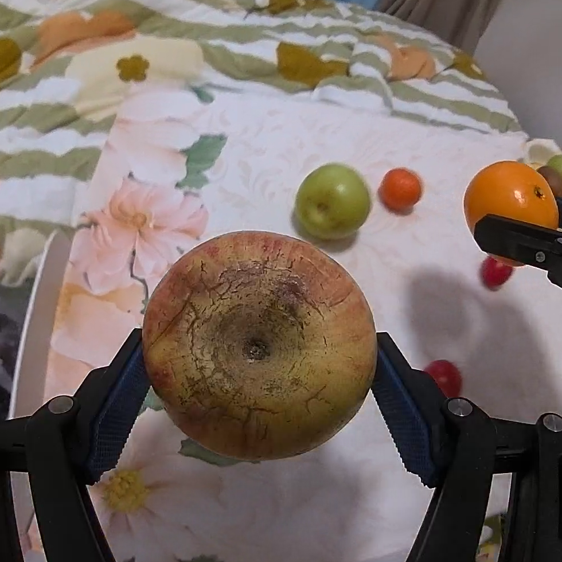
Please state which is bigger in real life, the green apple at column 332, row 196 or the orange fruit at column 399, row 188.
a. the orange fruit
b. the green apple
b
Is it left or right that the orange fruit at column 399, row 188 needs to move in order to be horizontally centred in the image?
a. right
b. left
b
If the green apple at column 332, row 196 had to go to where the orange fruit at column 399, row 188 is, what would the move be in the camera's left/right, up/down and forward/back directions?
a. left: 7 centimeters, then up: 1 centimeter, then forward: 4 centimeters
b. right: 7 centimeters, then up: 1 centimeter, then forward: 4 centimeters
b
